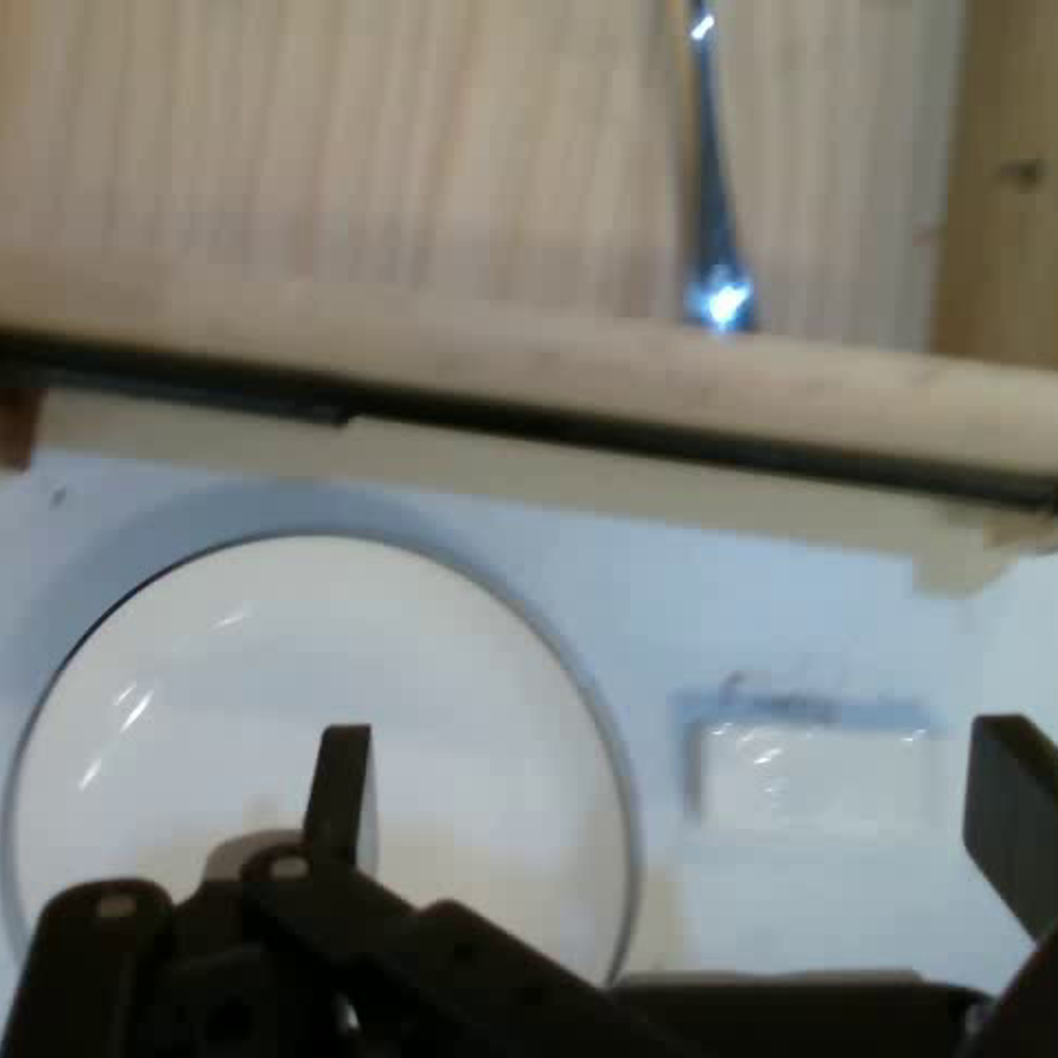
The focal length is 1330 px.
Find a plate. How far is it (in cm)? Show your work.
Location: (170, 743)
Opposite edges: (39, 716), (620, 774)
Size in pixels = sqrt((620 - 39)^2 + (774 - 716)^2) = 584 px
Physical size ≈ 17.5 cm
Distance = focal length * physical size / size in pixels = 1330 * 17.5 / 584 = 39.9 cm
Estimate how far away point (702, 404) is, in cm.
31.8
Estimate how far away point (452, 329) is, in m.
0.311
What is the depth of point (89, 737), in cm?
40.8
